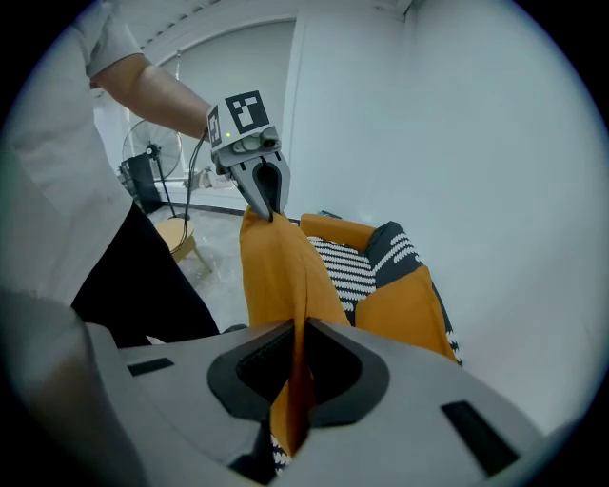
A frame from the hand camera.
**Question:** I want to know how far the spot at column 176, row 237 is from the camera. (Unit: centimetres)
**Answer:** Depth: 78.3 centimeters.

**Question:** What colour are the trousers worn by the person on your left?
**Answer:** The person's trousers are black.

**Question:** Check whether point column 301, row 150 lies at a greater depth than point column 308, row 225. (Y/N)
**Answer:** Y.

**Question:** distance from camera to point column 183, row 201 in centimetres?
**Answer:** 180.8 centimeters or so.

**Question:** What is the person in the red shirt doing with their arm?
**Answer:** The shirt is white, not red; the arm is extended to a second gripper.

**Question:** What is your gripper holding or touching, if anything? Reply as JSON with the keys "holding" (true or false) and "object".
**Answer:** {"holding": true, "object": "orange fabric"}

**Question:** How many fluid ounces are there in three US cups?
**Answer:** There are 24 US fluid ounces in three US cups.

